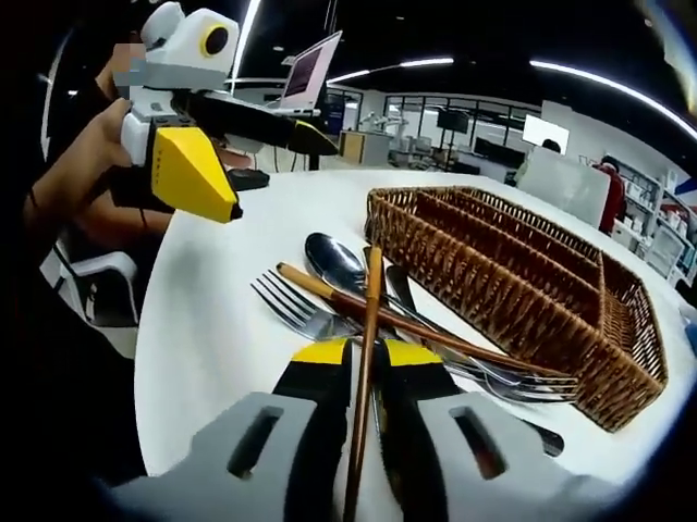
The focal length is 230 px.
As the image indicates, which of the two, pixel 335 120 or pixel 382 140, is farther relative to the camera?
pixel 335 120

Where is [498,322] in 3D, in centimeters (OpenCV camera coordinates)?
(9.5, 5.4, 13.2)

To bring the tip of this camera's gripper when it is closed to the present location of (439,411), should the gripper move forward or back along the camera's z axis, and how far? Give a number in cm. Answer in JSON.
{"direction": "back", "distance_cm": 7.8}

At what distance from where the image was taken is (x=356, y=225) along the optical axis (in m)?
0.28

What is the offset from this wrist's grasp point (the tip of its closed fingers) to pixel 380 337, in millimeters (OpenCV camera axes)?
(1, 2, 5)

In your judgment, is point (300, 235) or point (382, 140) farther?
point (382, 140)

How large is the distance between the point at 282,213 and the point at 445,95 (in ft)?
19.91

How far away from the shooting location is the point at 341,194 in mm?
393

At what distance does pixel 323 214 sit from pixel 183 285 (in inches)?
7.87

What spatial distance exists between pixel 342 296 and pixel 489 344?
0.362 ft

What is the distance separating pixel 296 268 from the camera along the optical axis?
191 millimetres

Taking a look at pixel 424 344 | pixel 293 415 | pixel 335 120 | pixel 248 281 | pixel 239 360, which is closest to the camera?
pixel 293 415

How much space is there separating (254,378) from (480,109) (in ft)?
20.18

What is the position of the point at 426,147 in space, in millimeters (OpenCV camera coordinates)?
(1523, -2251, 4877)

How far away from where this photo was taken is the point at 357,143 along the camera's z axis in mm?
4661

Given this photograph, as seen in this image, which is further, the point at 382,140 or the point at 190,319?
the point at 382,140

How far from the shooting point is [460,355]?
11.6 centimetres

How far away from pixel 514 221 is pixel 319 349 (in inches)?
11.10

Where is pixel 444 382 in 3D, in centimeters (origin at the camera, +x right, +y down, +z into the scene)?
(2.9, 4.8, 6.6)

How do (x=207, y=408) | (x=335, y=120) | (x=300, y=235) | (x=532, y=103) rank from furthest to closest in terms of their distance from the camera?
1. (x=335, y=120)
2. (x=532, y=103)
3. (x=300, y=235)
4. (x=207, y=408)

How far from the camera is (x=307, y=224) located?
10.68 inches

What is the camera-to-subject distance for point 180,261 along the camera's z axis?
0.17 m

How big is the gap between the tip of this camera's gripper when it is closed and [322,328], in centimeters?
3.5

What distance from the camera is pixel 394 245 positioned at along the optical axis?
212 millimetres

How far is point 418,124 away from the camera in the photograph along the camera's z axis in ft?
16.67

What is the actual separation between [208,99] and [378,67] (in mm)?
5525

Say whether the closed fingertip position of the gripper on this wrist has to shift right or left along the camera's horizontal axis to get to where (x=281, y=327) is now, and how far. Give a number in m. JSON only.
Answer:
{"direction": "left", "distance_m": 0.061}
